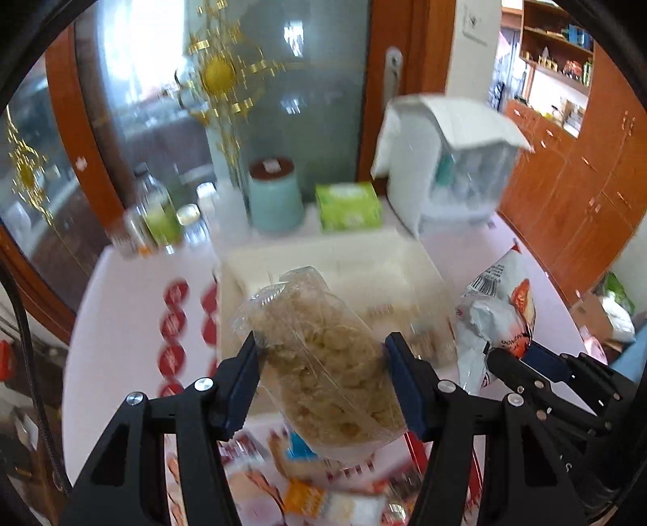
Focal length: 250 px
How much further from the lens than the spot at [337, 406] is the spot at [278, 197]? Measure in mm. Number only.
335
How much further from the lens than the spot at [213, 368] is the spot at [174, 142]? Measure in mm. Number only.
66
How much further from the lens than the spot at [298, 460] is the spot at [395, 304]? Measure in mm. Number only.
114
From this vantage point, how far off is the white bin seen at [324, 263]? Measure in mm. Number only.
413
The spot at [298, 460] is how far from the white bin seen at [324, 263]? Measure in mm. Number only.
301
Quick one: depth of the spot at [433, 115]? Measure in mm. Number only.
293
